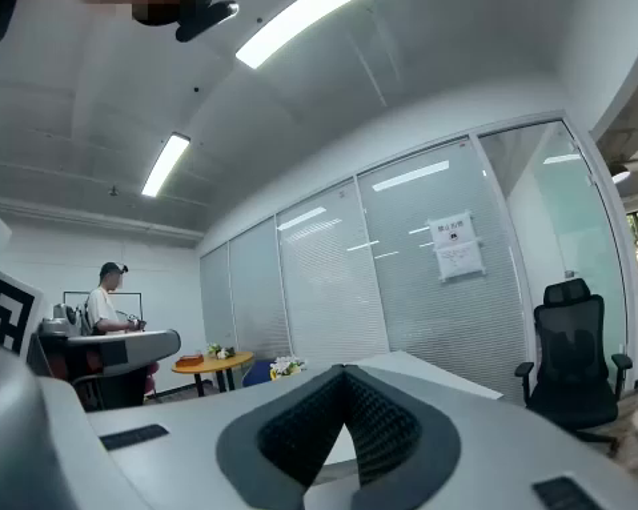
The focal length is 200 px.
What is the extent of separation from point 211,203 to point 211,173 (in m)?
0.651

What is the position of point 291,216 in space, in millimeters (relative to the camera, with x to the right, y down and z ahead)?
(-351, -483, 2519)

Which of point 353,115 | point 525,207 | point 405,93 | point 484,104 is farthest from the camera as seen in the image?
point 353,115

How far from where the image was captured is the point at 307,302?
2212 millimetres

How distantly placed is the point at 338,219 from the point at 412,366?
1.536 m

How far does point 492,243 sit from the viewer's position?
123.3 cm

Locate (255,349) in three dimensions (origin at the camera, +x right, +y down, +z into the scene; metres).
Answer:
(-0.945, 1.341, 2.688)

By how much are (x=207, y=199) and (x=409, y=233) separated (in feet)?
13.516

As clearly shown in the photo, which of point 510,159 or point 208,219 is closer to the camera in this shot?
point 510,159

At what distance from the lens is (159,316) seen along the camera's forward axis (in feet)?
10.652

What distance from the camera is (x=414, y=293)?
5.081 ft

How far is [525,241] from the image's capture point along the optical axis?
43.70 inches

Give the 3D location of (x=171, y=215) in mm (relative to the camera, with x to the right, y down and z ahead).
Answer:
(-3259, -911, 3997)

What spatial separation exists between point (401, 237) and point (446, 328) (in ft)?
2.826

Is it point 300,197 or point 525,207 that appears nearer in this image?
point 525,207

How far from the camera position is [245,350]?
9.269 feet

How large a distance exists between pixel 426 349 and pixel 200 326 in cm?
407.3

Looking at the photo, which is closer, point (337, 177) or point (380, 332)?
point (380, 332)

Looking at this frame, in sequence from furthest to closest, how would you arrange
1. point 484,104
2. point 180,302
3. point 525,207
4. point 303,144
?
point 180,302 → point 303,144 → point 484,104 → point 525,207

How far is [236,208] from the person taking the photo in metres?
3.285

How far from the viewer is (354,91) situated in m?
2.144

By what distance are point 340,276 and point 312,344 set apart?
32.95 inches

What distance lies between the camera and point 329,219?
2.162 metres
